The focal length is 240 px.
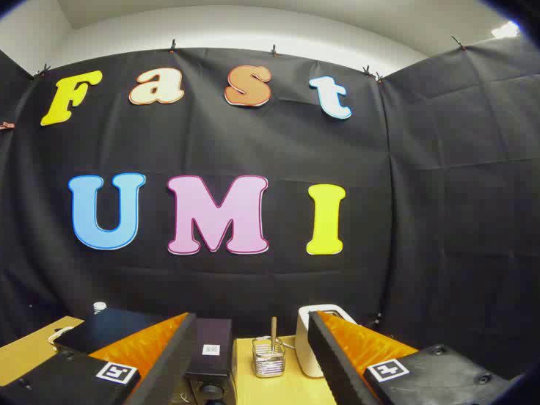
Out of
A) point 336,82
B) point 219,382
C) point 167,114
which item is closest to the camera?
point 219,382

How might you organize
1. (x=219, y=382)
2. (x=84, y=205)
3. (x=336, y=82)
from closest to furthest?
1. (x=219, y=382)
2. (x=84, y=205)
3. (x=336, y=82)

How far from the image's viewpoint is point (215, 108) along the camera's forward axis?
0.882 metres

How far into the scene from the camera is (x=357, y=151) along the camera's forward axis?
3.346 feet

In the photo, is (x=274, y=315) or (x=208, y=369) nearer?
(x=208, y=369)

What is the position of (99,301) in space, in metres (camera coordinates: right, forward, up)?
(-0.647, 0.670, -0.425)

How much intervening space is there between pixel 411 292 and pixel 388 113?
3.346ft

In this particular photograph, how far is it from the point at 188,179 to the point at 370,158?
0.796 m

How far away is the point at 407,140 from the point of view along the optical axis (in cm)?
99.1

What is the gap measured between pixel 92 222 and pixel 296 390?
89.4 cm

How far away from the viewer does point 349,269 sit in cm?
92.8

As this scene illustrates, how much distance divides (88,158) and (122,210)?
0.299 meters

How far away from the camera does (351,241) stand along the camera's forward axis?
946 millimetres

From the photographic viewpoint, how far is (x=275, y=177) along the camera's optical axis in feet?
2.959

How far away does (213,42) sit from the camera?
95.1 cm

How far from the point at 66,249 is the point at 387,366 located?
1031mm

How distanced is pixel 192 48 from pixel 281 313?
142.4cm

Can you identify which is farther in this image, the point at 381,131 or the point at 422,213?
the point at 381,131

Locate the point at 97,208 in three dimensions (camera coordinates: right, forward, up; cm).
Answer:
(-63.4, 72.2, -1.4)

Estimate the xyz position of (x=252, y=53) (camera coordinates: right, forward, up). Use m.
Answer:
(-0.074, 0.970, 0.845)

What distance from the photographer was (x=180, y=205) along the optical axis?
802 millimetres

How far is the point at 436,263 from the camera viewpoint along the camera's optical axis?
79.2 centimetres

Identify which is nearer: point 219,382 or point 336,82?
point 219,382
